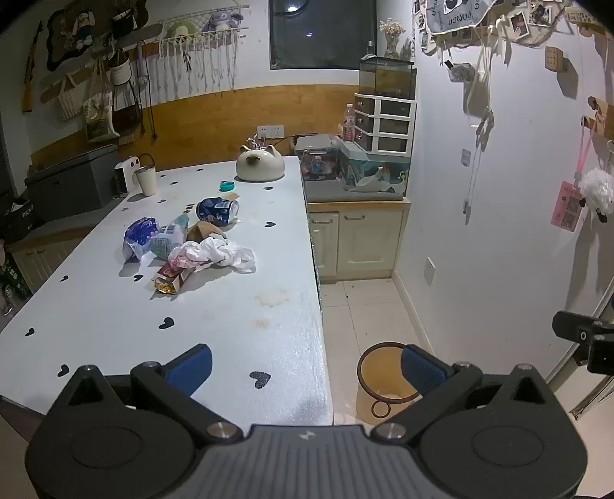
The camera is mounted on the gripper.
The blue can near 217,211 appears at a camera distance of 65.9 cm.
The white table near 230,326 appears at a camera distance of 42.7 cm.
The point at 191,63 appears at a camera distance of 132.1 cm.
The crumpled white bag near 215,253 appears at a camera distance of 51.4 cm.
